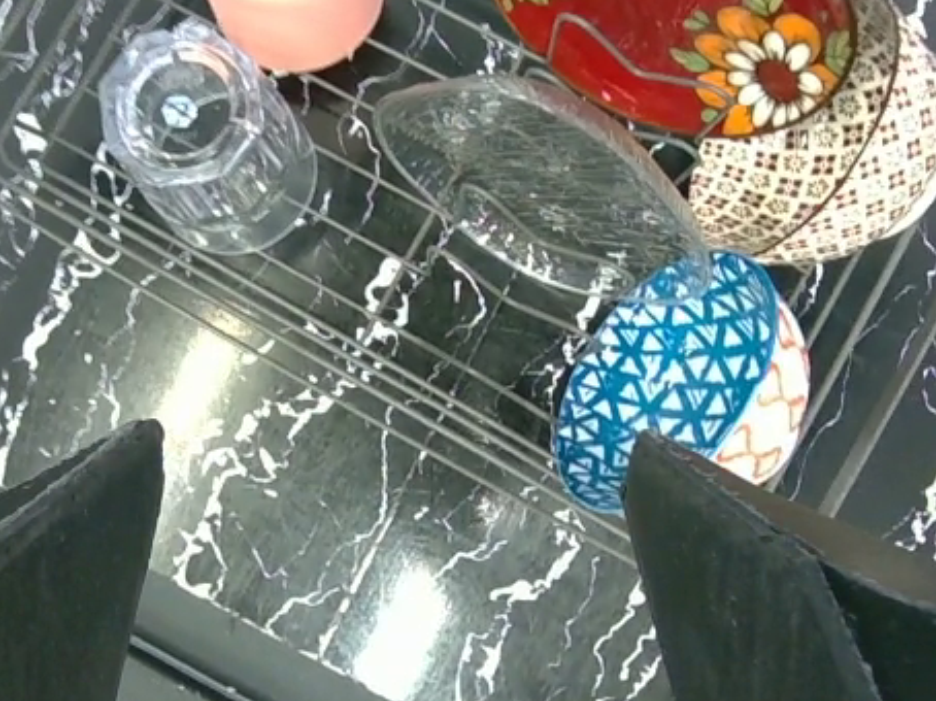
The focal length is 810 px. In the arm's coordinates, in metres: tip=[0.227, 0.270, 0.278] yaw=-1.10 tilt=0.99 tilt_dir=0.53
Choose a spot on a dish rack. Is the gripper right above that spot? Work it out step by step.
Dish rack: at (326, 316)
Spot straight below the gripper: (443, 444)
Gap right in the image ≈ -0.059 m
Gap up in the image ≈ 0.066 m
Image right, in the arm's axes = (cos(yaw), sin(yaw)) = (cos(-1.10), sin(-1.10)) = (0.454, -0.891)
Image up, in the arm's axes = (-sin(yaw), cos(yaw)) = (0.891, 0.454)
Move = gap right * image right + gap up * image up = -0.059 * (0.454, -0.891) + 0.066 * (0.891, 0.454) = (0.032, 0.083) m
Goal = tip + move = (0.227, 0.270) + (0.032, 0.083) = (0.259, 0.353) m
Distance to move = sqrt(0.032^2 + 0.083^2) = 0.089 m
Lined up (within 0.02 m)? 0.089 >= 0.02, so no
